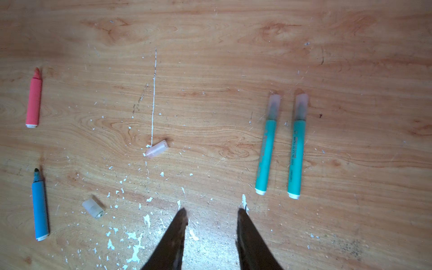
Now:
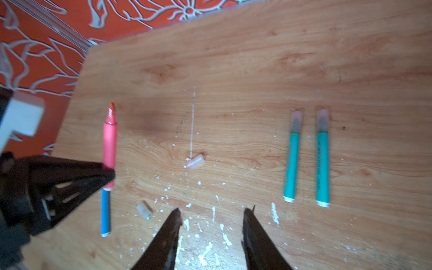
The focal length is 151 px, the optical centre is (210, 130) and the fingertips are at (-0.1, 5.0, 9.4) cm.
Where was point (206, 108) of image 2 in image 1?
[171, 83]
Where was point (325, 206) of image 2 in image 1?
[296, 198]
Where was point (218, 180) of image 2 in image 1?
[185, 170]
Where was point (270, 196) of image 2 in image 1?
[241, 187]
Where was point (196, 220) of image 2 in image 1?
[158, 216]
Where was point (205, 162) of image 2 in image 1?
[169, 149]
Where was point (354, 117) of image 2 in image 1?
[331, 104]
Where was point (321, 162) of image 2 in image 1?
[296, 152]
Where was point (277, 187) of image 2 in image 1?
[249, 178]
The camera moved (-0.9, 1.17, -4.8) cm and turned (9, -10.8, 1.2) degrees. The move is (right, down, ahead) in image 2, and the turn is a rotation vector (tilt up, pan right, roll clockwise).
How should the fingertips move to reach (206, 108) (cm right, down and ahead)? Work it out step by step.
Same point in image 1: (171, 83)
Lens distortion: small
Without the rotation = (171, 83) rotated by (-9, 10.8, -1.2) degrees = (200, 110)
Disparity in x = 200 - 206 = -6 px, too small to triangulate
Depth by eye ~ 33.4 cm
Right of the camera ~ -1.0 cm
Down from the camera ~ -4.6 cm
Offset = (right, down, depth) - fingertips = (-1.0, -4.6, 33.4) - (-0.1, 5.0, 9.4) = (-0.9, -9.6, 24.0) cm
Is that point where the fingertips would close? no
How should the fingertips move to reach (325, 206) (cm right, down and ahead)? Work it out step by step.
Same point in image 1: (296, 198)
Lens distortion: small
Without the rotation = (296, 198) rotated by (-9, 10.8, -1.2) degrees = (353, 240)
Disparity in y = 240 - 206 = 34 px
Pixels from centre = 240 - 130 = 110 px
Depth = (focal length * move down - pixels from centre * move ahead) / disparity = (151 * 1.17 - 110 * (-4.8)) / 34 = (176.67 - (-528)) / 34 = 704.67 / 34 = 20.7 cm
Right of the camera ~ 15.7 cm
Down from the camera ~ 9.7 cm
Offset = (right, down, depth) - fingertips = (15.7, 9.7, 20.7) - (-0.1, 5.0, 9.4) = (15.8, 4.7, 11.3) cm
Is that point where the fingertips would close? no
